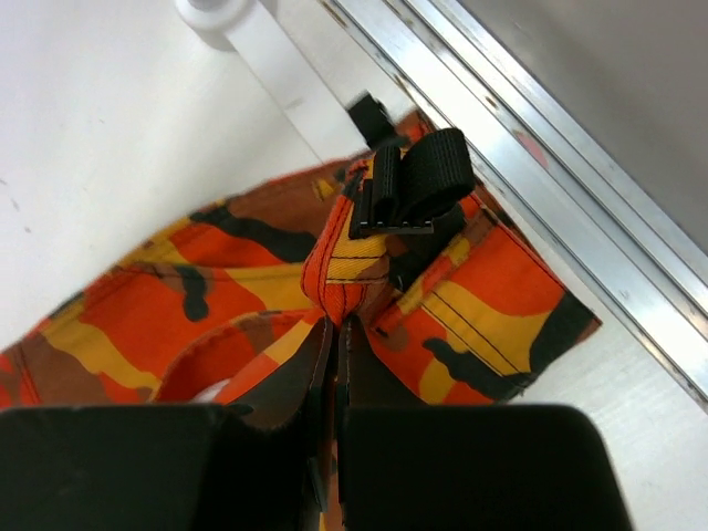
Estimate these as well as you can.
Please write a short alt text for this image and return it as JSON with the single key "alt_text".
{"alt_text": "Black gripper at orange camouflage fabric with a black strap, on a white surface next to a metal rail"}

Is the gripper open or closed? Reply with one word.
Closed

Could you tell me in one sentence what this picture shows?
A dark two-fingered gripper is at a piece of orange, yellow, brown and black camouflage fabric with a black strap and buckle, lying on a white surface beside a metal track.

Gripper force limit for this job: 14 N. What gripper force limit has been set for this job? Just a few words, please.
14 N

How far does point (210,180) sit from the metal track located at (531,166)? Report lengths in cm. Leave out the unit.
19.9

By what amount is point (210,180) deeper than point (686,118)? Report lengths in cm. Leave out the unit.
6.6

So which is further, point (143,224) or point (528,228)?
point (143,224)

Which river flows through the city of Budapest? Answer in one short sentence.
The Danube flows through Budapest.

How far away from the viewer does the metal track located at (531,166) sit? Report lengths in cm. Leave out the unit.
24.9

